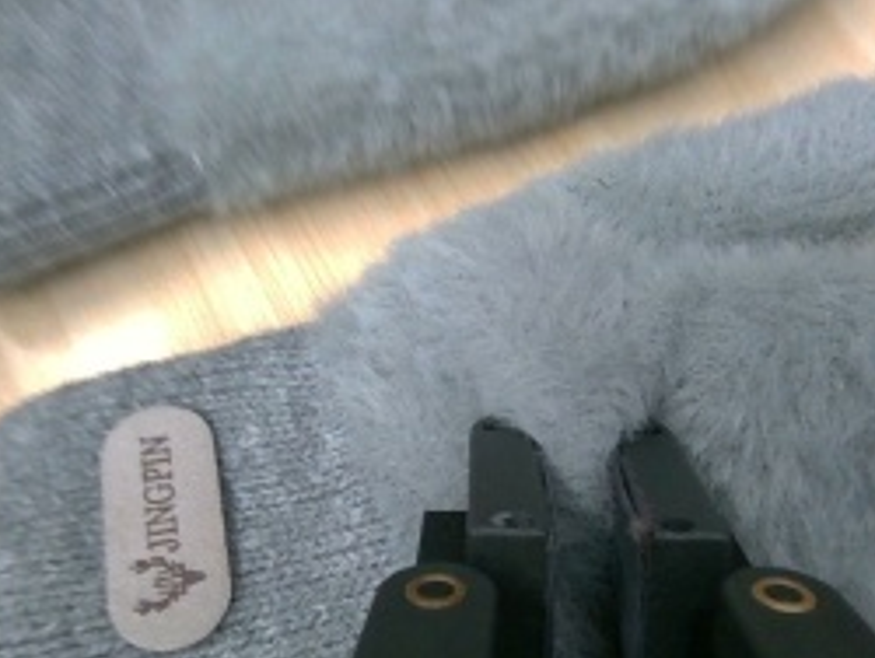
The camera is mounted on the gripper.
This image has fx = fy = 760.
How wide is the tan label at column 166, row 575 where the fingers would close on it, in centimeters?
Something like 2.0 cm.
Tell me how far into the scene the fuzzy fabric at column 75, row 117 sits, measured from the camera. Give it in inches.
About 5.6 in.
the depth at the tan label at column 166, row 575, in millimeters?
125 mm from the camera.
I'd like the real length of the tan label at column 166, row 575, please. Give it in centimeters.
Best guess, 4.1 cm.
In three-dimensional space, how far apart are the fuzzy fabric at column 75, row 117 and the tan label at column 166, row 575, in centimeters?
My estimate is 8.7 cm.
